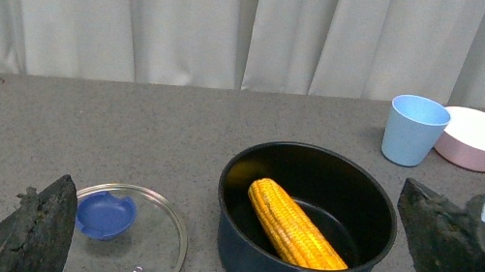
left/right shift for the pot at (x=342, y=199) (inches; count right as positive)	6.0
left/right shift for the corn (inches; count right as positive)	3.3
axial distance tip to the pot at (x=342, y=199) (inches)	9.9
lens-to-corn distance (inches)	14.1
the pot at (x=342, y=199) vertical offset from gripper line, end-effector frame (inches; positive means down)	9.0
